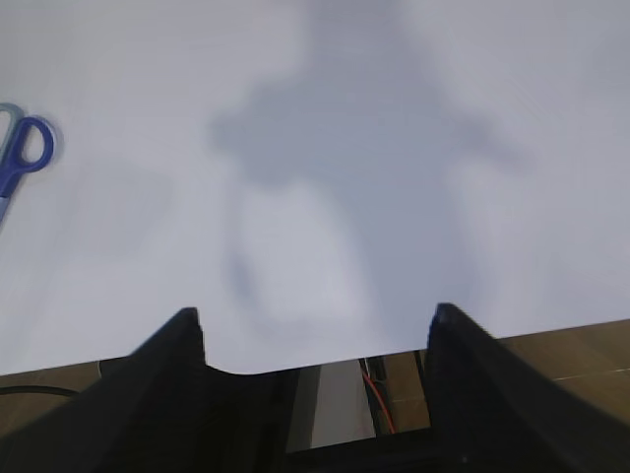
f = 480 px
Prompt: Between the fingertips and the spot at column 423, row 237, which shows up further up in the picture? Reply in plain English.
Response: In the picture, the spot at column 423, row 237 appears further up.

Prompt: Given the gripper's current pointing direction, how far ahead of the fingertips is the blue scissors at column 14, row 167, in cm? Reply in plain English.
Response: Counting only the direction the gripper points, the blue scissors at column 14, row 167 is ahead of the jaw tips by 19.7 cm.

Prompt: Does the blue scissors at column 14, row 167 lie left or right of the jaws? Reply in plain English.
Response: Measured against the claw, the blue scissors at column 14, row 167 lies left.

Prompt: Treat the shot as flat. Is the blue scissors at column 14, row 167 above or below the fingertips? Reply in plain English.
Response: The blue scissors at column 14, row 167 appears above the fingertips in the shot.

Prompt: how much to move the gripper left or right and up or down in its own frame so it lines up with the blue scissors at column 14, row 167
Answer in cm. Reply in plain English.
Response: To line the gripper up with the blue scissors at column 14, row 167 in its own frame, it should move 18.4 cm left and 2.4 cm down.

